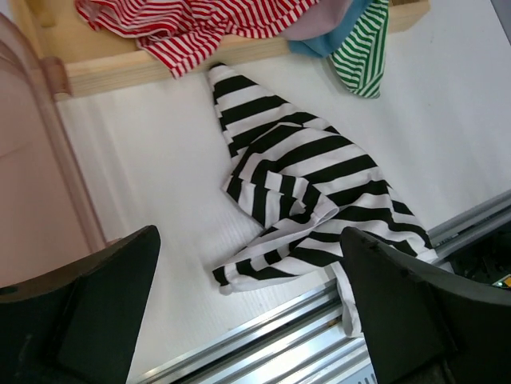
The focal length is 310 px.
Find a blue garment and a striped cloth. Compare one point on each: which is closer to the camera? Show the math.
Blue garment: pixel (322, 46), depth: about 42.8 cm
Striped cloth: pixel (307, 184), depth: about 38.8 cm
Compare the depths: 38.8 < 42.8
Closer: striped cloth
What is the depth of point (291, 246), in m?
0.390
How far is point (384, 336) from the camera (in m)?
0.104
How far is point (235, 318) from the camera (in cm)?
39.7
